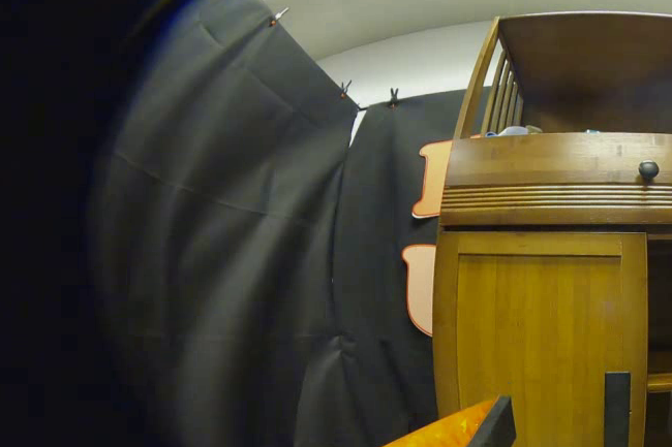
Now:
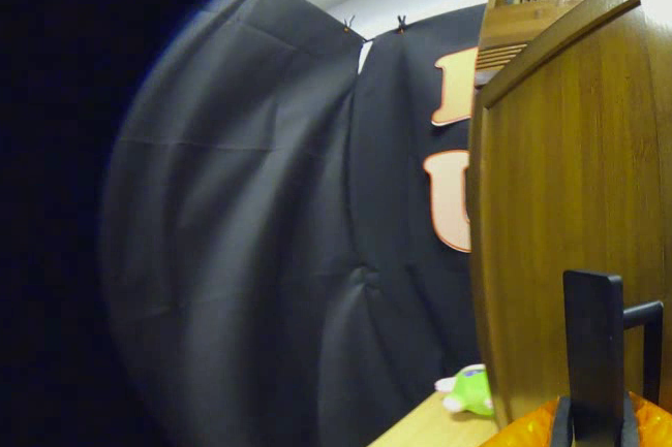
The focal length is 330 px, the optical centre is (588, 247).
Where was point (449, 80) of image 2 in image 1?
[429, 170]
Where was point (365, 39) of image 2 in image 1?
[359, 107]
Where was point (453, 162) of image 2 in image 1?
[427, 256]
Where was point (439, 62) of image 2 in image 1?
[423, 150]
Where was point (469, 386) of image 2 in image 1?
out of view
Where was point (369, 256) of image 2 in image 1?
[348, 327]
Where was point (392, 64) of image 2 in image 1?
[381, 141]
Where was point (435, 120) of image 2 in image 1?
[415, 212]
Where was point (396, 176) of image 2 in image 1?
[377, 257]
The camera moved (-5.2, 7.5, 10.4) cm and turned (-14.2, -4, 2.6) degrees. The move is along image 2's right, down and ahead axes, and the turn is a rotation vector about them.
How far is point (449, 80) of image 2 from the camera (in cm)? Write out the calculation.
Same point in image 1: (429, 170)
Lens distortion: too large to triangulate
Depth by eye ≈ 82.0 cm
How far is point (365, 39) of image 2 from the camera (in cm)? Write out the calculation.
Same point in image 1: (359, 107)
Lens distortion: too large to triangulate
Depth by eye ≈ 82.8 cm
